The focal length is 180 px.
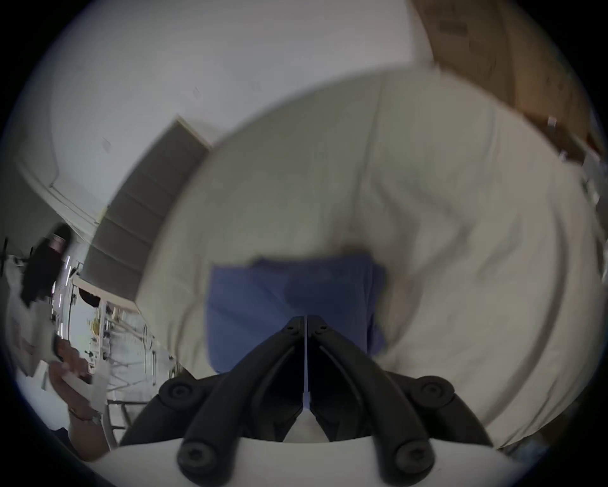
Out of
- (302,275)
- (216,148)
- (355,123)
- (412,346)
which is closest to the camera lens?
(412,346)

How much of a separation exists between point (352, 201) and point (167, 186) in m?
1.082

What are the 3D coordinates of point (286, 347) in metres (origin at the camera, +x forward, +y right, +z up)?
(0.075, -0.008, -0.048)

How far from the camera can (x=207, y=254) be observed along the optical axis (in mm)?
352

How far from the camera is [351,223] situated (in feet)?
0.704

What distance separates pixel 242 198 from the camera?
372mm

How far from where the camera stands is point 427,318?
13.0 cm

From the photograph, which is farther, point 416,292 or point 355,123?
point 355,123

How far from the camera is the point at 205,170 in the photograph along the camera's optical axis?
2.270 ft

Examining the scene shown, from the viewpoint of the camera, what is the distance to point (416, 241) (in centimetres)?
16.5

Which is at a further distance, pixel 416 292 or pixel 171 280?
pixel 171 280

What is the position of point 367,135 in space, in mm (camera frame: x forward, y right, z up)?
(274, 115, 196)

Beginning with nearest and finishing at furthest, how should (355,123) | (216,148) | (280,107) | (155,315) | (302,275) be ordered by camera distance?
(302,275)
(355,123)
(155,315)
(280,107)
(216,148)

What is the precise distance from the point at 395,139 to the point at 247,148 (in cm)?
46.5

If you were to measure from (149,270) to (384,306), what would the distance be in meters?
0.880

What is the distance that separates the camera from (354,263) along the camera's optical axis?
0.184 meters

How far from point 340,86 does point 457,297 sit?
685 mm

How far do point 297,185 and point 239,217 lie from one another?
136mm

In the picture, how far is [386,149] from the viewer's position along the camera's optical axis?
9.39 inches

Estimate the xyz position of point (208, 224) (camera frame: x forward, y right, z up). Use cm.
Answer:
(40.8, -23.7, 4.9)

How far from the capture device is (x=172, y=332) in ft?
1.038

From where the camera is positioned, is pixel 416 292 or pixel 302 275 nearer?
pixel 416 292

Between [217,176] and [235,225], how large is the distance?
335mm
